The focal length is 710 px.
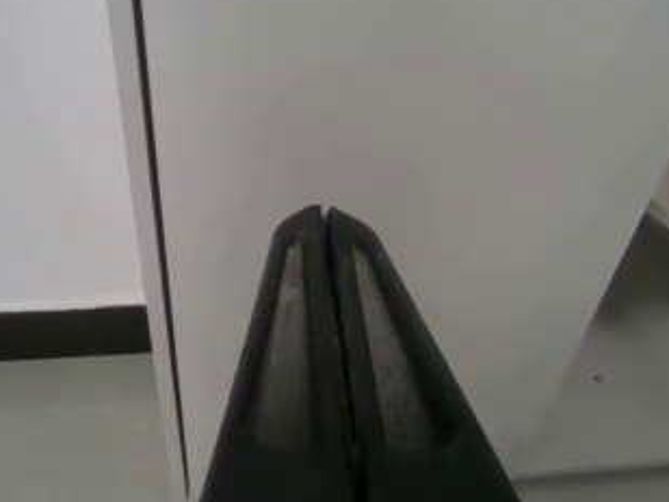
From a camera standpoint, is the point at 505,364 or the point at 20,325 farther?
the point at 20,325

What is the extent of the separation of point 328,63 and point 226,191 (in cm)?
6.7

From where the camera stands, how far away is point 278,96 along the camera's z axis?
26.7cm

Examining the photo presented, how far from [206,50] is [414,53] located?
0.251 feet

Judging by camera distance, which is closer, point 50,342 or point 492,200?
point 492,200

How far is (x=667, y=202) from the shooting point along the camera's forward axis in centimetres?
43.3

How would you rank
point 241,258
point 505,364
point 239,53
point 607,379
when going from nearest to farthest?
1. point 239,53
2. point 241,258
3. point 505,364
4. point 607,379

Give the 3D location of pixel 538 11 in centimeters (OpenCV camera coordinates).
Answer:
(7.3, -8.7, 26.7)

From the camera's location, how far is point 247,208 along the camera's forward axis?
30.0 centimetres

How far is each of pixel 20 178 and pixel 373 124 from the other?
0.400 meters

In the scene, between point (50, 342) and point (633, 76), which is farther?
point (50, 342)

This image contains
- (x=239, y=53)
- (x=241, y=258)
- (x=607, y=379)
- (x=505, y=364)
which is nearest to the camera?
(x=239, y=53)

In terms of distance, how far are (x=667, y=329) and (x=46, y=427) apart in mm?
574

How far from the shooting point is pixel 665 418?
58.6cm

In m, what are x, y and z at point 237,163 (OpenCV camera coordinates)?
(-0.039, -0.035, 0.284)

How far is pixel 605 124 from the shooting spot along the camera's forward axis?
1.009 feet

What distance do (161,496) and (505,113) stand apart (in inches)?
18.85

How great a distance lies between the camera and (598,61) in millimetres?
286

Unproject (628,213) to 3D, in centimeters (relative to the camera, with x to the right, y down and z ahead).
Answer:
(13.6, -1.7, 34.6)

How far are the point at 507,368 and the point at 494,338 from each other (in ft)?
0.101

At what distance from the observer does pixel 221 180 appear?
0.288 m

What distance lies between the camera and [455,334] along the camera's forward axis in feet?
1.252

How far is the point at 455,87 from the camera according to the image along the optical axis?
28.1cm
